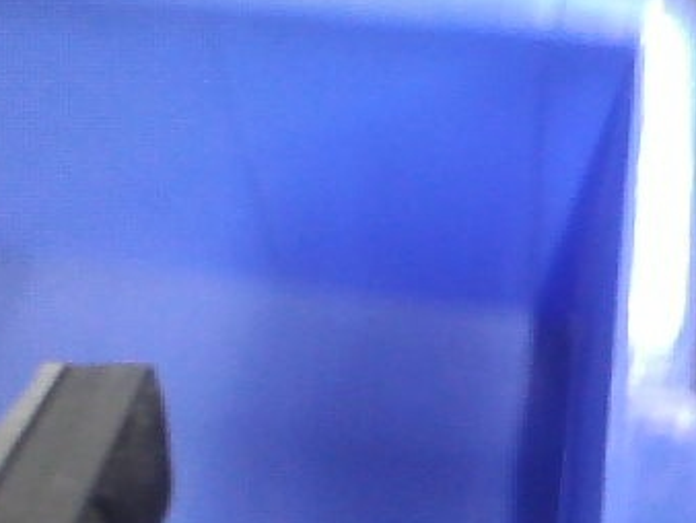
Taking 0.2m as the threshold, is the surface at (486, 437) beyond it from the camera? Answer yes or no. Yes.
